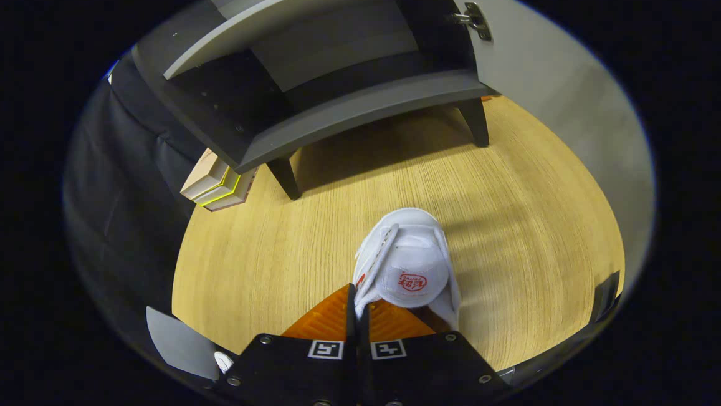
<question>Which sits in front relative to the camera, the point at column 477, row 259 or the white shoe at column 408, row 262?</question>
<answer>It looks like the white shoe at column 408, row 262 is nearer.</answer>
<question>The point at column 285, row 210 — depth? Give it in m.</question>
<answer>0.321 meters.</answer>
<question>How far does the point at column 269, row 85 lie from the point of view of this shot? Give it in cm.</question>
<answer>Roughly 33.7 centimeters.</answer>
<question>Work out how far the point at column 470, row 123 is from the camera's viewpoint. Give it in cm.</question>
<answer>Roughly 23.4 centimeters.</answer>
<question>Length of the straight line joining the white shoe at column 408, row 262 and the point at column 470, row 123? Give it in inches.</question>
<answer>9.3 inches</answer>
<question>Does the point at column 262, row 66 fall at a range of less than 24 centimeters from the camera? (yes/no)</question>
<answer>no</answer>
